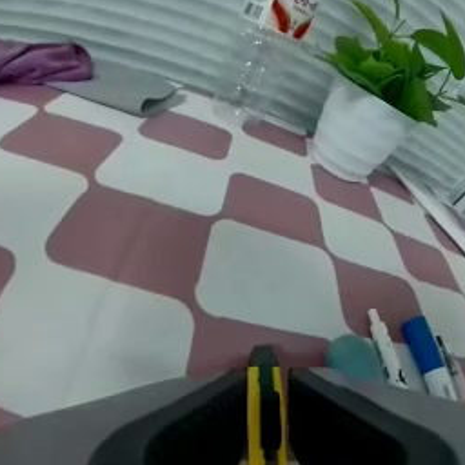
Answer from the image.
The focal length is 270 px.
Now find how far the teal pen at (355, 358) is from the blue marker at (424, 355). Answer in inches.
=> 2.7 inches
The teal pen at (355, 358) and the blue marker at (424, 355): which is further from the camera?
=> The blue marker
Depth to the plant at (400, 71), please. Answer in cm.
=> 21.2 centimeters
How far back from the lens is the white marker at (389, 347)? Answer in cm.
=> 15.3 centimeters
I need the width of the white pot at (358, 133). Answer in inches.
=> 3.3 inches
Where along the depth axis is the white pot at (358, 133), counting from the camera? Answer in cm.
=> 26.2 centimeters
